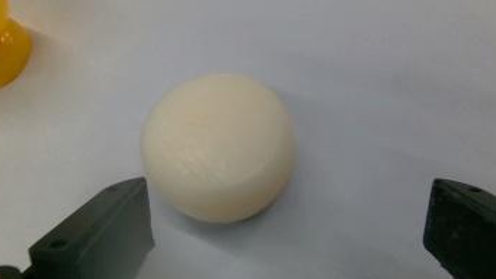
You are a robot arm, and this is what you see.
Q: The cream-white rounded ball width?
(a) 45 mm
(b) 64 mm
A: b
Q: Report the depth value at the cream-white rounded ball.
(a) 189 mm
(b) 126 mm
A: b
